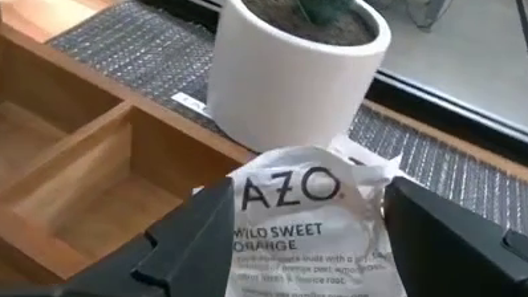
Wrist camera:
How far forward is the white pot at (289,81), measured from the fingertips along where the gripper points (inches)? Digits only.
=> 4.6
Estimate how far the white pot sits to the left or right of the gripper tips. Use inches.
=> 0.1 to the left
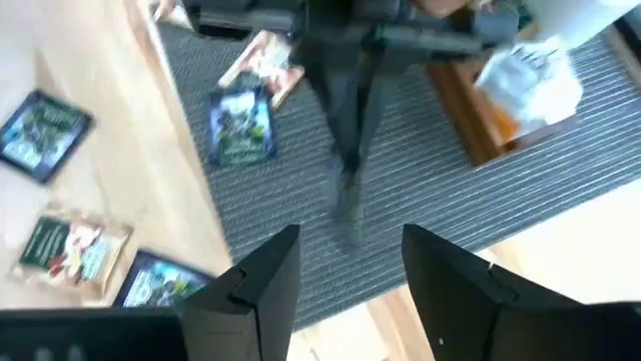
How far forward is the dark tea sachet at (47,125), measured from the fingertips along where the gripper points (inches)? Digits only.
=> 7.8
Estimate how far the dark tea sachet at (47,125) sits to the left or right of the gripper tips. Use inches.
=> 10.5 to the left
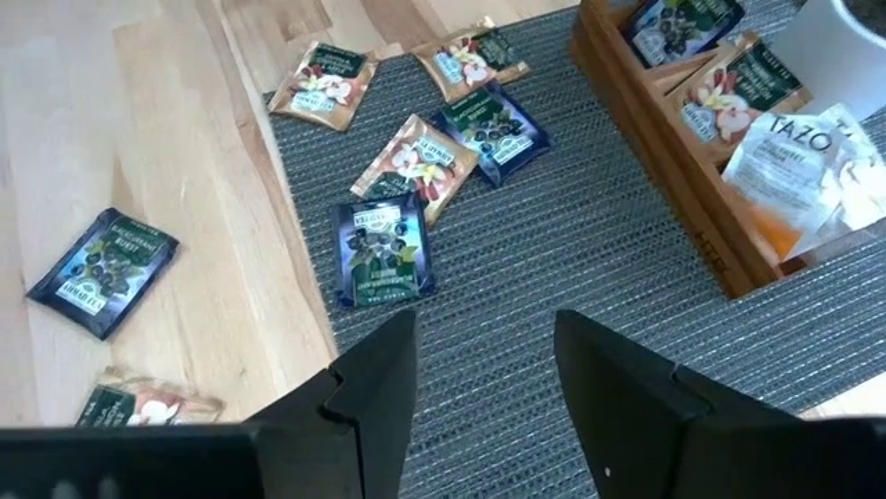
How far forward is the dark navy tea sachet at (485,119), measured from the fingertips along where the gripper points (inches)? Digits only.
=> 10.4
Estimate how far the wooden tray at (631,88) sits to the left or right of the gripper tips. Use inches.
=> 4.7 to the right
